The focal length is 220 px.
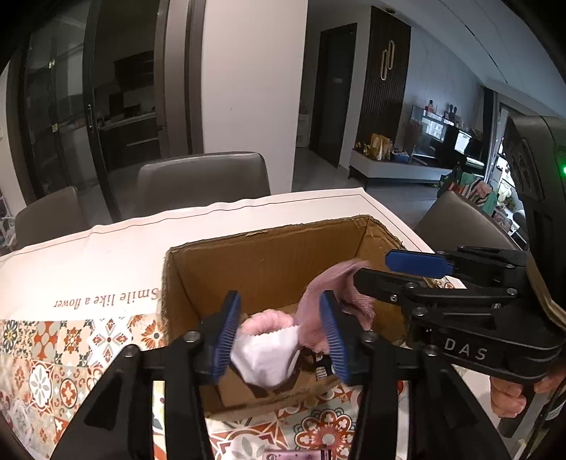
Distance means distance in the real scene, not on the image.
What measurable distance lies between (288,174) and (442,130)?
292.5cm

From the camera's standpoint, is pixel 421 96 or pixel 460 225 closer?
pixel 460 225

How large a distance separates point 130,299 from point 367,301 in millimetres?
360

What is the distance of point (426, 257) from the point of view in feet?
0.454

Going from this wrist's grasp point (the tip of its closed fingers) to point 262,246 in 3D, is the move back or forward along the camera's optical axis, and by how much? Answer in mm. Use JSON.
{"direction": "forward", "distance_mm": 91}

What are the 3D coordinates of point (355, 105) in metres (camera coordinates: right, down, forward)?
(0.886, -1.587, 2.097)

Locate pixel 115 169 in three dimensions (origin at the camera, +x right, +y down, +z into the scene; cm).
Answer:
(-251.0, -108.0, 247.1)

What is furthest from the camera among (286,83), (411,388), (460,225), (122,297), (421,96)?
(421,96)

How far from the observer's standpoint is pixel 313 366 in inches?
9.65

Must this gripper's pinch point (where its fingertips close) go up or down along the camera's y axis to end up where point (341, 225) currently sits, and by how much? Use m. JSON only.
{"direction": "up", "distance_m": 0.053}

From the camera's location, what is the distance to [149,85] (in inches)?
85.88

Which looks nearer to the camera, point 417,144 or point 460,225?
point 460,225

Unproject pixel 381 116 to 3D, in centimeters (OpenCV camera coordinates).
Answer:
(123.0, -150.2, 212.3)

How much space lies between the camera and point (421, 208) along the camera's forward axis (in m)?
2.163

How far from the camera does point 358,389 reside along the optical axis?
0.728 feet

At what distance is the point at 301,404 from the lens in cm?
20.9

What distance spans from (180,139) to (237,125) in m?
0.391

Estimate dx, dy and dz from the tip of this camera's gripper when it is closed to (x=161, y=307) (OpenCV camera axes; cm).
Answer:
(-8.6, 1.4, 0.6)

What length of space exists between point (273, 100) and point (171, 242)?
110.3 centimetres

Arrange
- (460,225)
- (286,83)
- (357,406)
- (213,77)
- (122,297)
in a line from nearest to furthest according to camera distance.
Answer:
(357,406) < (122,297) < (460,225) < (213,77) < (286,83)

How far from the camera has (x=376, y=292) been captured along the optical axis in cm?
12.9

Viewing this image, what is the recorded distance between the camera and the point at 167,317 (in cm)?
13.3

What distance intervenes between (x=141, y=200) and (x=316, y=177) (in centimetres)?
228.2

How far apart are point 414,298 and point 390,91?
2849 mm

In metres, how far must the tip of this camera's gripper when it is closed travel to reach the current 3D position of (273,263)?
0.113

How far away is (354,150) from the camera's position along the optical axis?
2.285 m

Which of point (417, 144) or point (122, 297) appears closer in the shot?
point (122, 297)
